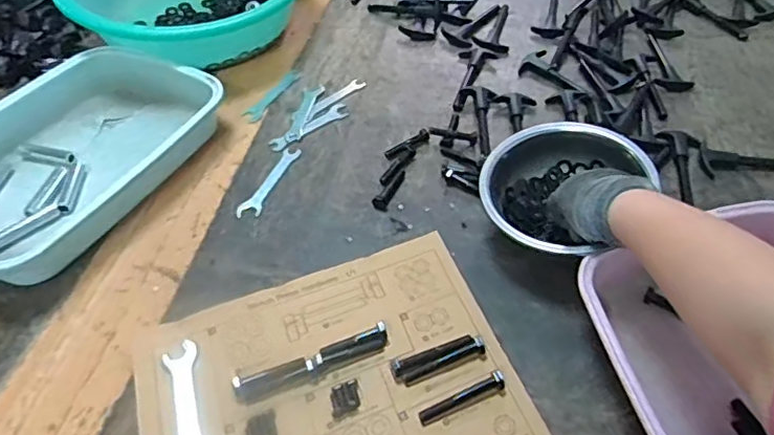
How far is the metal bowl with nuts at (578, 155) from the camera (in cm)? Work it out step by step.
Opposite edges: (478, 189), (660, 189)
Real size across the view ≈ 19.1 cm
Size in pixels = 660 - 478 = 182 px
Focal length ≈ 590 px
Depth = focal length × real size / size in pixels = 590 × 19.1 / 182 = 61.9 cm
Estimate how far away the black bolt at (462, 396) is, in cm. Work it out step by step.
Opposite edges: (420, 423), (504, 378)
Real size across the view ≈ 7.9 cm
Size in pixels = √((504 - 420)² + (423 - 378)²) = 95 px
Depth = focal length × real size / size in pixels = 590 × 7.9 / 95 = 49.1 cm
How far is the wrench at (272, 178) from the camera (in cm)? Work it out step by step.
Opposite edges: (298, 147), (241, 218)
Real size across the view ≈ 10.5 cm
Size in pixels = √((298 - 241)² + (218 - 147)²) = 91 px
Depth = focal length × real size / size in pixels = 590 × 10.5 / 91 = 68.1 cm
